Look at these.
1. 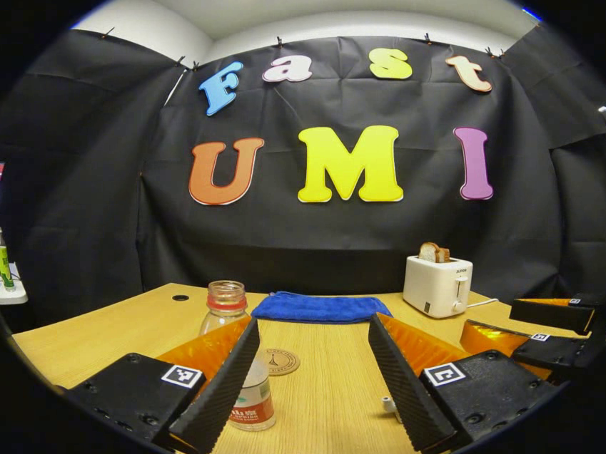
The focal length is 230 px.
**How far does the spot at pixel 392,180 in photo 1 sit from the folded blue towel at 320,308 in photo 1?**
About 46.6 cm

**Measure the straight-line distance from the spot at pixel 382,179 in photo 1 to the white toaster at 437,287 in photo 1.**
About 39.3 cm

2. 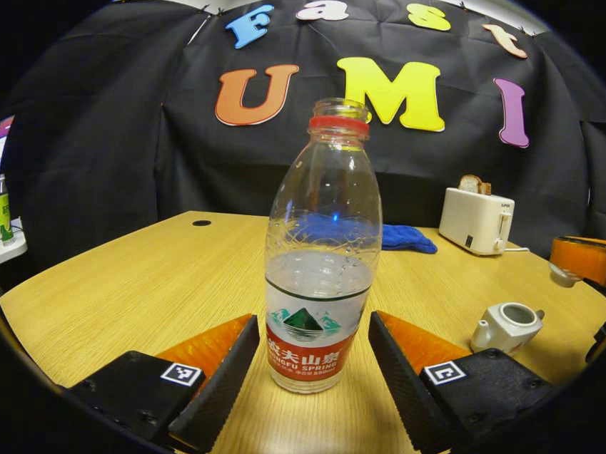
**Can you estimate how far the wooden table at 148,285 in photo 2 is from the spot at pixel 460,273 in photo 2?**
About 49.2 cm

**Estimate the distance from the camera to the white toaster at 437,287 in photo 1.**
About 42.4 cm

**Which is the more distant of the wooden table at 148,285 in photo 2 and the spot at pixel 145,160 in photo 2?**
The spot at pixel 145,160 in photo 2

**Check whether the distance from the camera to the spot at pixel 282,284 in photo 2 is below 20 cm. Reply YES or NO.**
YES

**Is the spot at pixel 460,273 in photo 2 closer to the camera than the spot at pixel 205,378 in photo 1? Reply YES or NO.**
NO

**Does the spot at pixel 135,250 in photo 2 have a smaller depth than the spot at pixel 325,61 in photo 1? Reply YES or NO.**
YES

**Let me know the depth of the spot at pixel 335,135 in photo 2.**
About 9.9 cm

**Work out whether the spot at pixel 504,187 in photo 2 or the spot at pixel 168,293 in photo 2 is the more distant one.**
The spot at pixel 504,187 in photo 2

